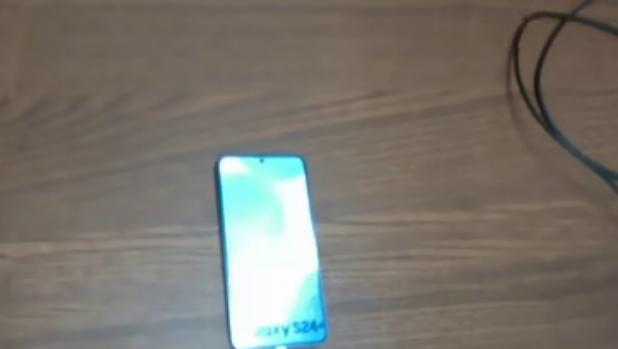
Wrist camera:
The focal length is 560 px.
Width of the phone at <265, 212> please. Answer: ~7.6 cm.
